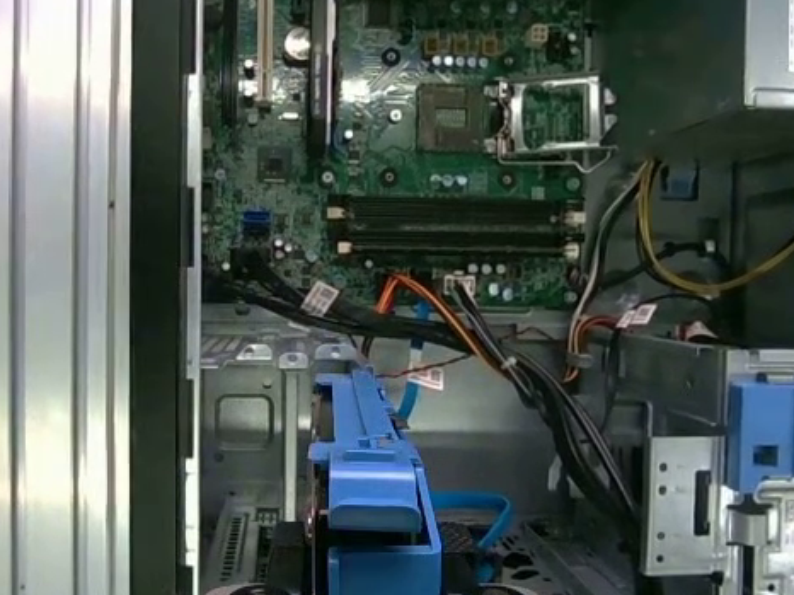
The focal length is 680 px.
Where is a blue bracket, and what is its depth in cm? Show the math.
Position in the image: (384, 580)
Endpoints: (330, 535), (436, 526)
Size in the image = sqrt((436 - 330)**2 + (535 - 526)**2) = 106 px
Real size ~ 2.1 cm
Distance = focal length * real size / size in the image = 680 * 2.1 / 106 = 13.5 cm
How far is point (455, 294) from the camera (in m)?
0.40
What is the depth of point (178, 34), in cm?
25.9
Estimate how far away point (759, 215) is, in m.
0.42
